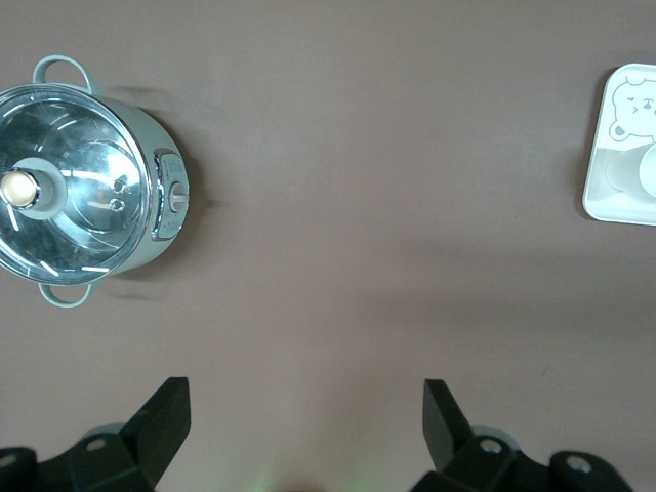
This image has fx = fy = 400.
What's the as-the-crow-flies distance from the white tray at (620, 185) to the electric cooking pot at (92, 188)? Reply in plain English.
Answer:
Straight-line distance, the white tray at (620, 185) to the electric cooking pot at (92, 188): 76.3 centimetres.
